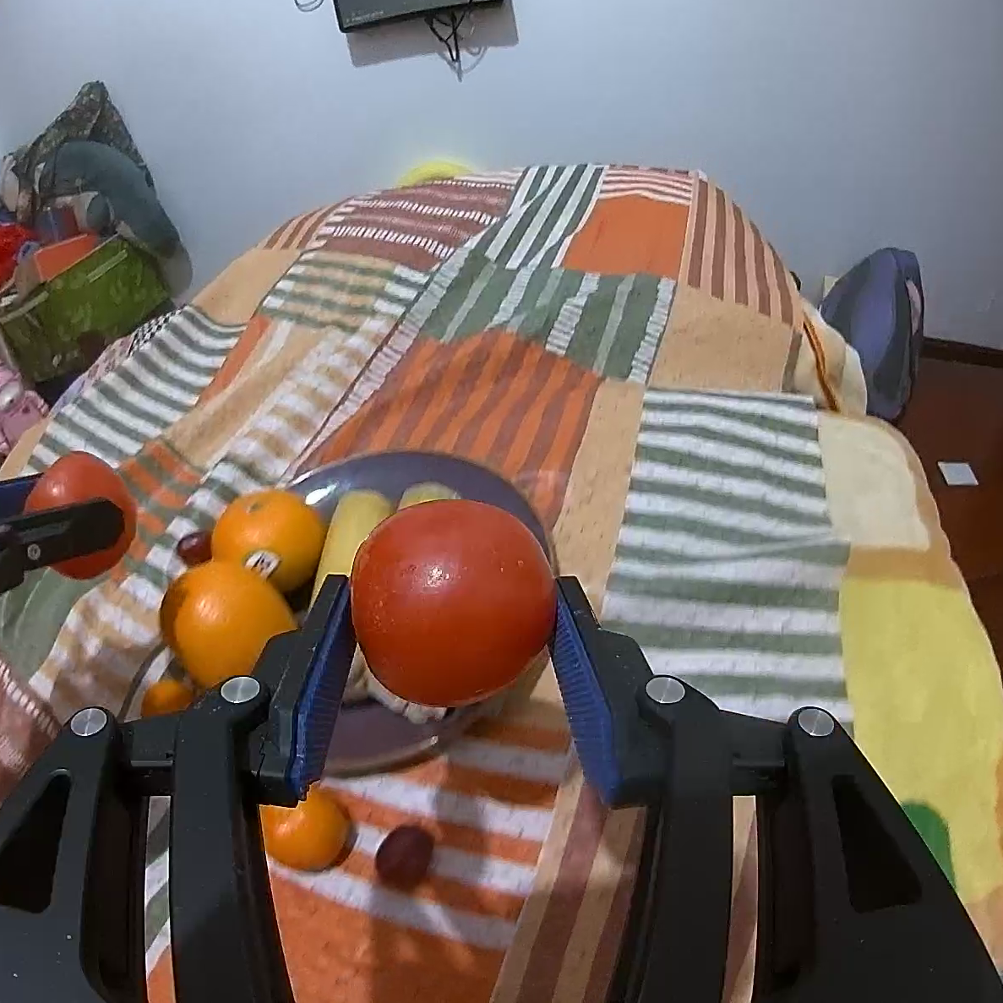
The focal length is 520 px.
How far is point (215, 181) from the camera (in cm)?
130.2
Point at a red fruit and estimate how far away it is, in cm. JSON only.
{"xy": [450, 585], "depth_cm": 9.7}
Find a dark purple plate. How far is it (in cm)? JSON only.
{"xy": [375, 738], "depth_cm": 19.2}
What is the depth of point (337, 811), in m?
0.168
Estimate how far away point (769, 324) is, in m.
0.392
